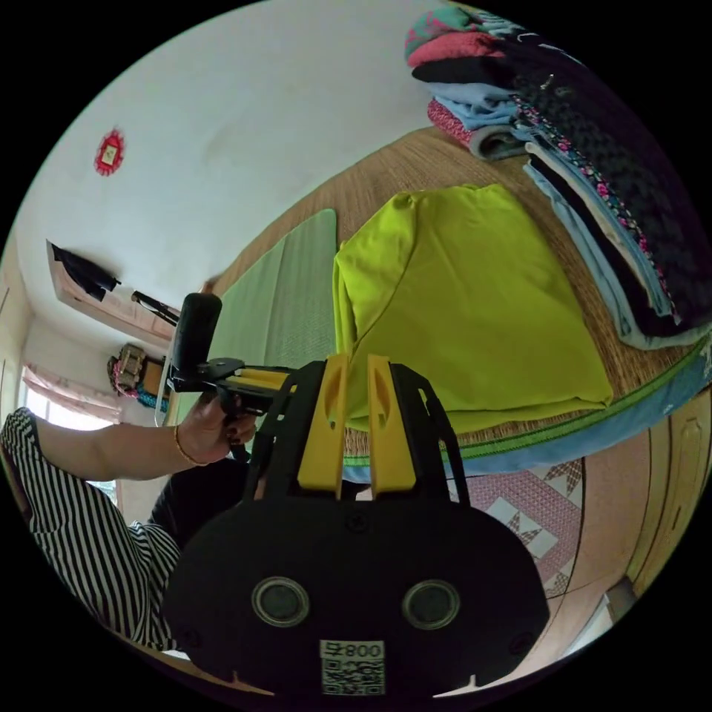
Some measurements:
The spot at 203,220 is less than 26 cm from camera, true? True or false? false
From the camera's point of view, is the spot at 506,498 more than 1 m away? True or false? false
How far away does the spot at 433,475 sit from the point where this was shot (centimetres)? 6.1 cm
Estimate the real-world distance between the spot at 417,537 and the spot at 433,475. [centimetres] 2.4 cm
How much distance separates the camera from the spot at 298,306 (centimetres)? 35.8 cm
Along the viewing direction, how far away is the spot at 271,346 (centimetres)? 36.7 cm
